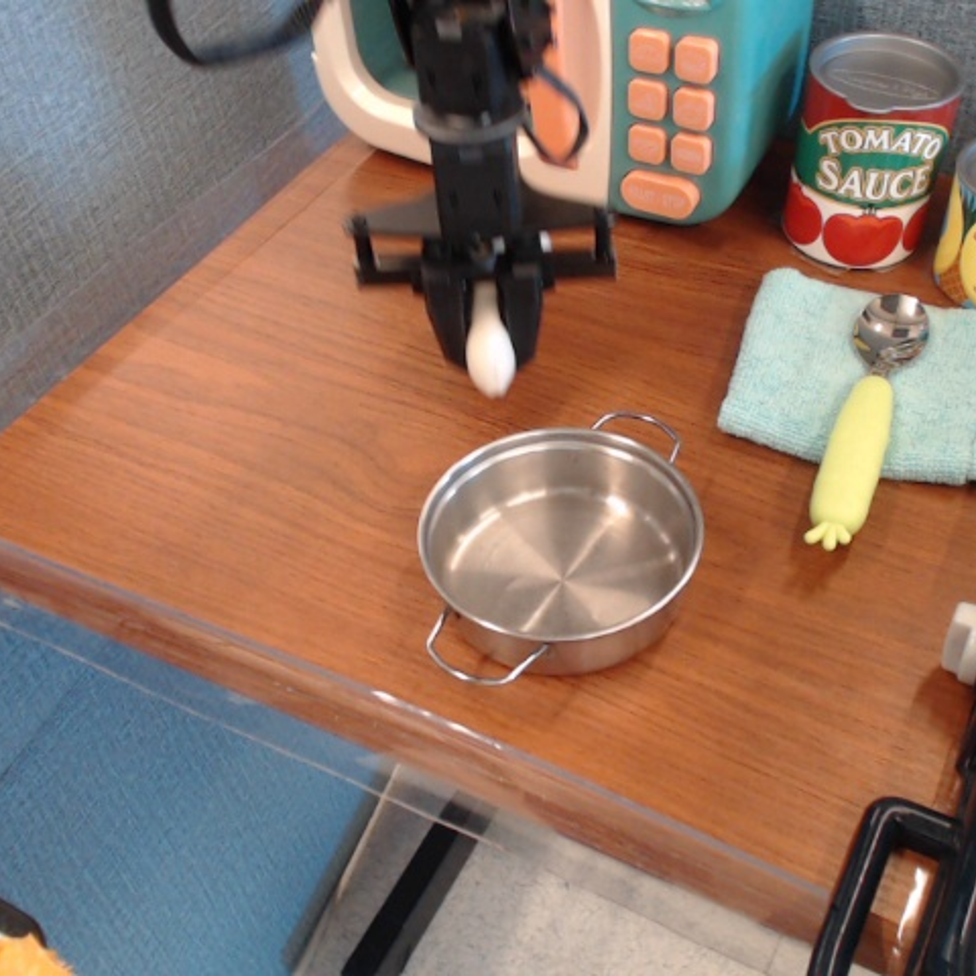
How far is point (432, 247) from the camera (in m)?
0.471
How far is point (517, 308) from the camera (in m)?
0.478
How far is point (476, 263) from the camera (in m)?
0.475
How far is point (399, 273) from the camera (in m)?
0.477
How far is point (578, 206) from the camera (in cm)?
46.9
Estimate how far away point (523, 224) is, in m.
0.461
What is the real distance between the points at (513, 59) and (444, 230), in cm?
6.9
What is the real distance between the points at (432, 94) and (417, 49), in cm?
1.6
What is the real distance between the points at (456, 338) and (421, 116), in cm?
9.2
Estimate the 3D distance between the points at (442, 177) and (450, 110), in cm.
2.6
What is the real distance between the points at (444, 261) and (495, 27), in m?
0.096
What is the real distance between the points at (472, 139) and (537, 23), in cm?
4.5
